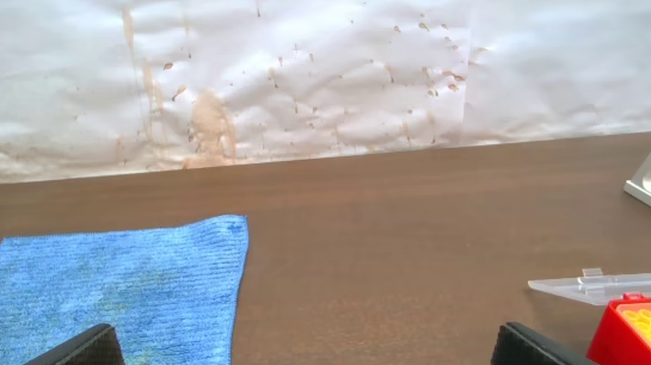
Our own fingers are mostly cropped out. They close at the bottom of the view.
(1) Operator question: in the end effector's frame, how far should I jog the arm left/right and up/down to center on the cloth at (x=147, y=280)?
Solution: Move 16.2 centimetres left and 16.0 centimetres down.
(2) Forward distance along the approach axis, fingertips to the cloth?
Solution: 22.4 centimetres ahead.
